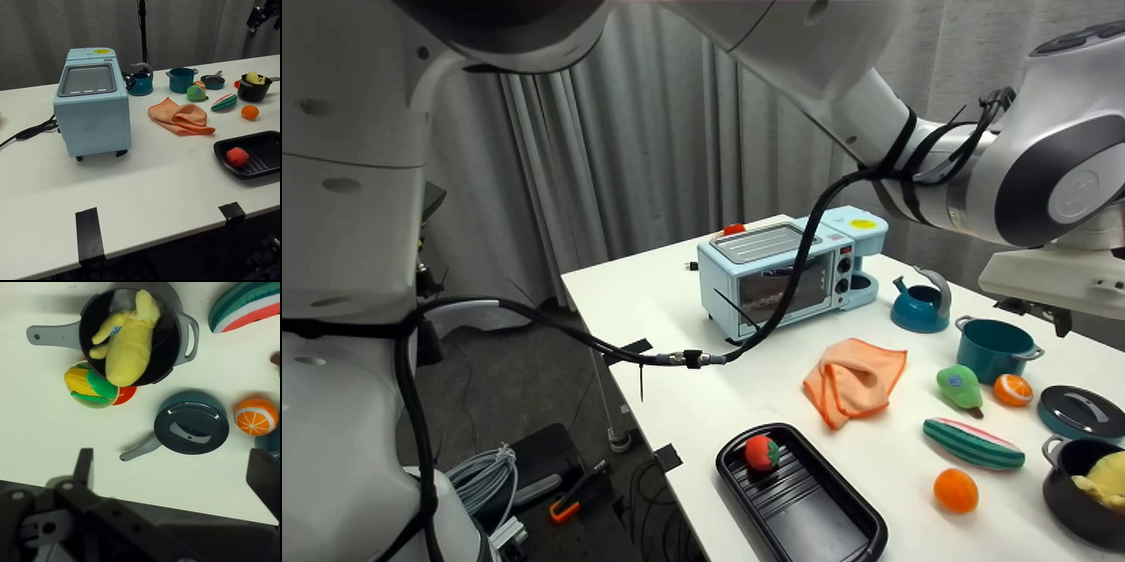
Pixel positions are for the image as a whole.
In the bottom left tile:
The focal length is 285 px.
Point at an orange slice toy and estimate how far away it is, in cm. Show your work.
Position in the image: (255, 416)
Endpoints: (253, 398), (259, 435)
Size in pixels = √((259 - 253)² + (435 - 398)²) = 37 px
Actual size ≈ 5.4 cm
Distance from the camera = focal length · actual size / size in pixels = 285 · 5.4 / 37 = 41.6 cm
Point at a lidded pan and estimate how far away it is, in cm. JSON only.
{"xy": [189, 429], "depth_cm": 44.0}
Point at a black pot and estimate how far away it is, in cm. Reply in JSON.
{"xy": [168, 352], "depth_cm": 33.6}
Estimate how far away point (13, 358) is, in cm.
45.9
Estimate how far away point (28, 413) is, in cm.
53.5
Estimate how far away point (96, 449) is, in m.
0.567
